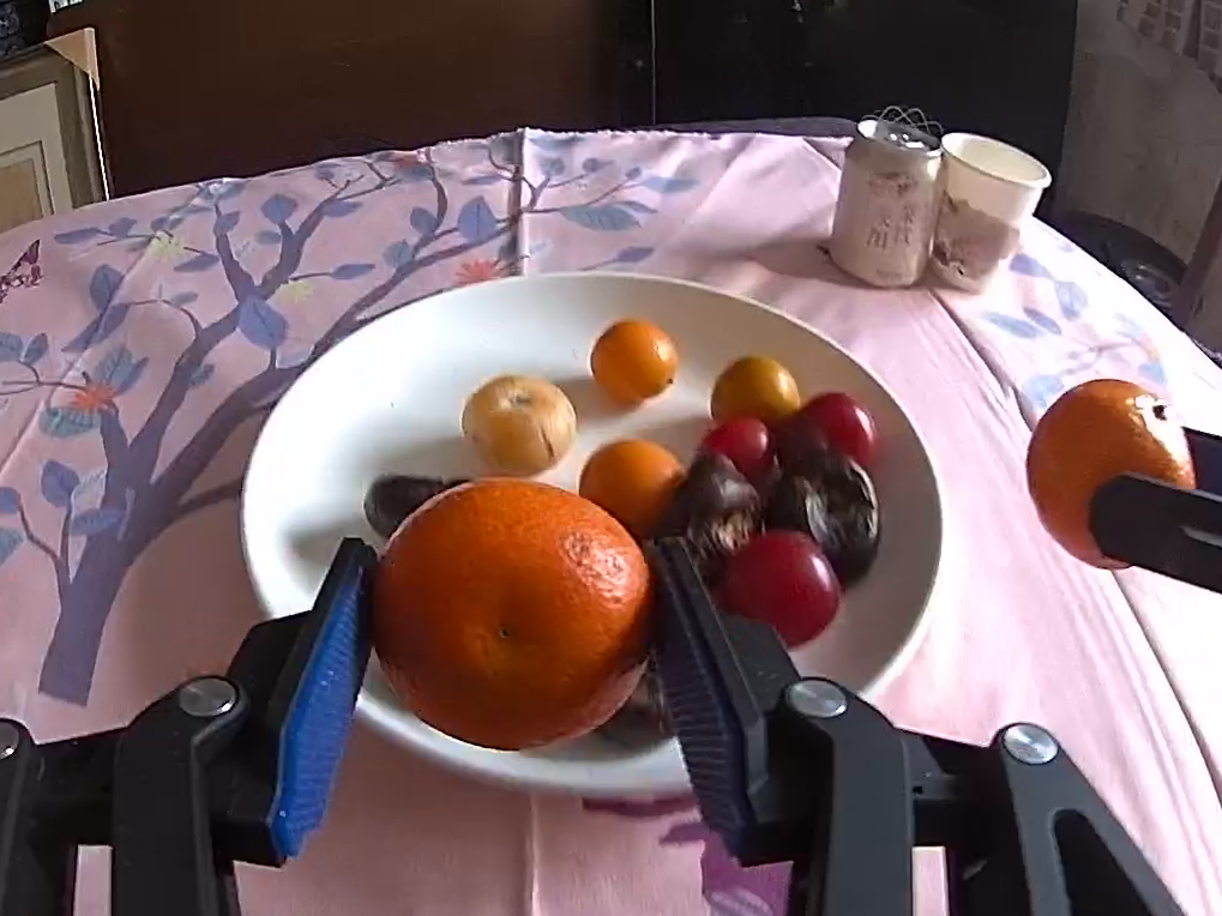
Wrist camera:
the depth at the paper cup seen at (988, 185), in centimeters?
35.1 centimeters from the camera.
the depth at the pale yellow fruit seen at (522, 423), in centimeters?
27.1 centimeters from the camera.
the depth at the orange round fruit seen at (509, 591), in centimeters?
10.1 centimeters from the camera.
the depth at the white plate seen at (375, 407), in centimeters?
31.3 centimeters from the camera.
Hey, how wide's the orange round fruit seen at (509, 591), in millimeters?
42 millimeters
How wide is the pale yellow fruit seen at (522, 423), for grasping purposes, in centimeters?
Just about 4.0 centimeters.
